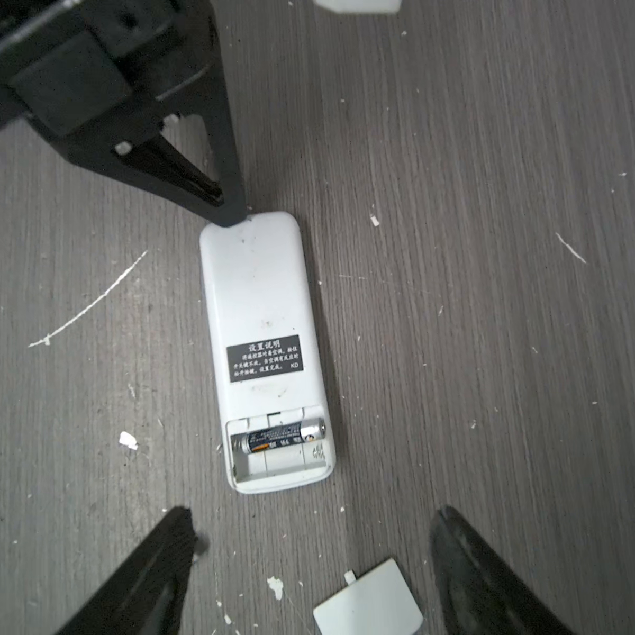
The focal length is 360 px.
Can you estimate how wide the remote actually is?
5 cm.
Camera-to-remote range?
18 cm.
